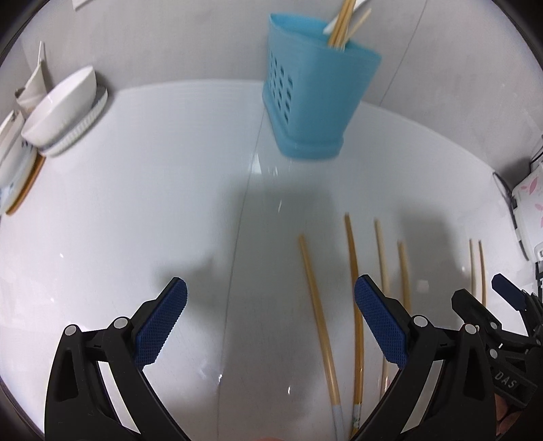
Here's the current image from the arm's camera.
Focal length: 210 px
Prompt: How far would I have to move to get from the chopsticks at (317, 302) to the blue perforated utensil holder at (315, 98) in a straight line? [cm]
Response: 17.1 centimetres or so.

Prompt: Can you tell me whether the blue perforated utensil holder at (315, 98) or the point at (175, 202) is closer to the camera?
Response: The blue perforated utensil holder at (315, 98), by the look of it.

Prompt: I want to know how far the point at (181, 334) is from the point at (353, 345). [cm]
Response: Around 14.7 centimetres, point to point.

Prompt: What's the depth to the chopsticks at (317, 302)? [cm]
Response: Roughly 16.4 centimetres from the viewpoint.

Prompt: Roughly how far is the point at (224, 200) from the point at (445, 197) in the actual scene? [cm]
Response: Somewhere around 31.2 centimetres.

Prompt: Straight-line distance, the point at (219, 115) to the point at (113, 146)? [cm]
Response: Just about 15.7 centimetres.

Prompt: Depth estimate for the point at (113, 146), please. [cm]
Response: Estimated at 21.5 centimetres.

